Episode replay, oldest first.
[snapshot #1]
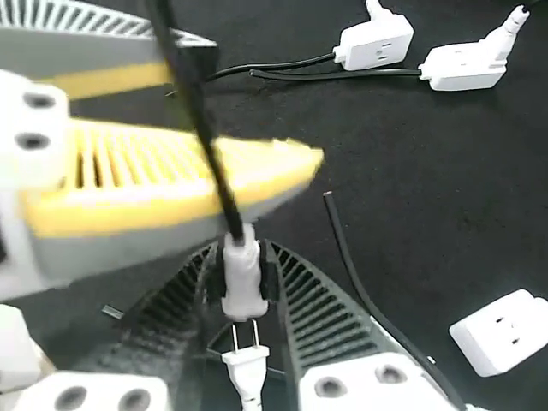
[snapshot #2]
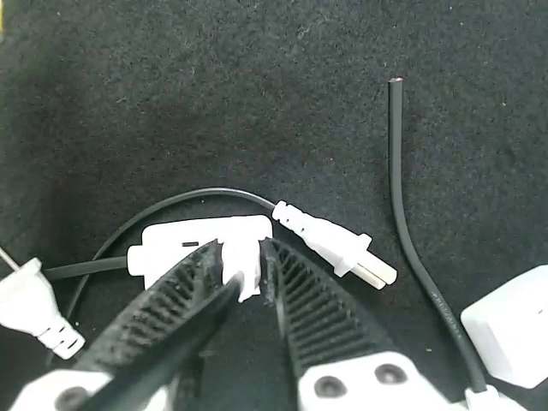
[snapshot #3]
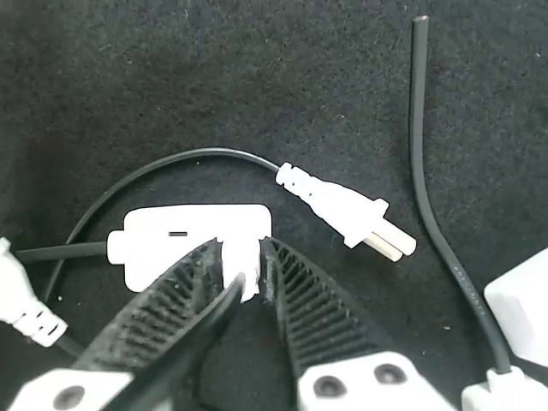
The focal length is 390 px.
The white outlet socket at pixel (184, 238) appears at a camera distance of 0.135 m.
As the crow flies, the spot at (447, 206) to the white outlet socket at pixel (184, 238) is 0.098 m.
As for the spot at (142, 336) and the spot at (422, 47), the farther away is the spot at (422, 47).
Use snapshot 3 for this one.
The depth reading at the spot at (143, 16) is 0.143 m.
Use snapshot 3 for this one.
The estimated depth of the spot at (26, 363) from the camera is 0.142 m.
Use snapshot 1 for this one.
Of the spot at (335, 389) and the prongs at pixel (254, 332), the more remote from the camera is the prongs at pixel (254, 332).
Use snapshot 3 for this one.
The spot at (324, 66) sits 0.145 m from the camera.
